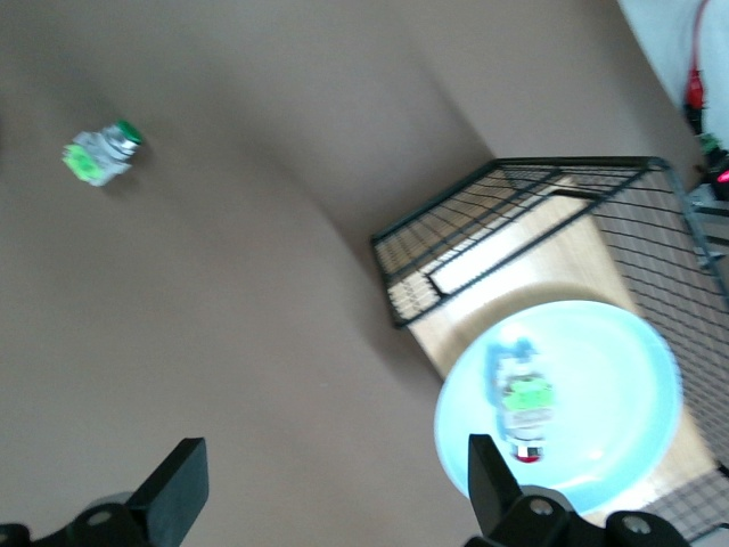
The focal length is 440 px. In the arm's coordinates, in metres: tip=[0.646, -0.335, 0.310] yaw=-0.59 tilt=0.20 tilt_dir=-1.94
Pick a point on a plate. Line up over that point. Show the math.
Plate: pixel (611, 369)
Spot straight below the gripper: (344, 253)
Error right in the image: about 0.203 m
Error up in the image: about -0.060 m
Image right, in the arm's axes = (cos(yaw), sin(yaw)) = (cos(-0.59), sin(-0.59)) = (0.831, -0.556)
Image up, in the arm's axes = (-sin(yaw), cos(yaw)) = (0.556, 0.831)
Move = error right * image right + error up * image up = 0.203 * (0.831, -0.556) + (-0.060) * (0.556, 0.831) = (0.135, -0.163) m
Goal = tip + move = (0.646, -0.335) + (0.135, -0.163) = (0.781, -0.498) m
Length of the move = sqrt(0.135^2 + (-0.163)^2) = 0.212 m
Lined up to begin with (within 0.02 m)? 0.212 >= 0.02, so no
